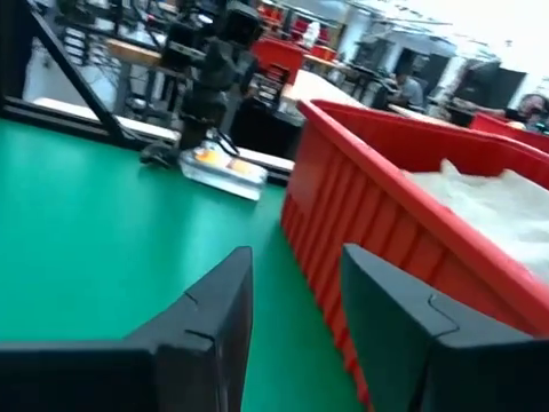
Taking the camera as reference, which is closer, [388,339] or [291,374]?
[388,339]

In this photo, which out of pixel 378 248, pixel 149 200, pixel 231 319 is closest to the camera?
pixel 231 319

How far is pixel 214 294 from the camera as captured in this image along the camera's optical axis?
0.238 feet

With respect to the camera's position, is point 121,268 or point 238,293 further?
point 121,268

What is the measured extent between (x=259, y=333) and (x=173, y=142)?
47.6 centimetres

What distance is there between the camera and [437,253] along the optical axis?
0.28 m

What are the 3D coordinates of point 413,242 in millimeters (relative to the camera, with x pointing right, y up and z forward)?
(113, -30, 307)

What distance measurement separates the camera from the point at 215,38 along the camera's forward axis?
522mm

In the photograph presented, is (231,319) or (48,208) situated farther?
(48,208)

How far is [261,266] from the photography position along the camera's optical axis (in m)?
0.51

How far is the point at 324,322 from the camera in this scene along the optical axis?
1.468ft

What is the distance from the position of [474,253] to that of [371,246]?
0.14 metres

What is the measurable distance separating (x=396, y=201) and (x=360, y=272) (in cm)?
26.2

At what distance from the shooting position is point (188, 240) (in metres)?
0.51

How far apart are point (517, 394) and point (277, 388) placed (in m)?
0.33

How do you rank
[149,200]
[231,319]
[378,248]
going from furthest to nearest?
[149,200] > [378,248] > [231,319]

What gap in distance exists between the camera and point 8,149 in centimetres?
57.1

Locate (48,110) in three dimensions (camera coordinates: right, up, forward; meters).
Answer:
(-0.455, 0.192, 0.718)

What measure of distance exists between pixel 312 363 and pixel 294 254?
197 millimetres

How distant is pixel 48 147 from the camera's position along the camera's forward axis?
62.1cm

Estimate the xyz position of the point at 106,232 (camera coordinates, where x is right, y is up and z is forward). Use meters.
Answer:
(-0.216, -0.035, 0.464)

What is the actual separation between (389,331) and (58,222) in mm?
475

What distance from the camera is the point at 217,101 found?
668 millimetres
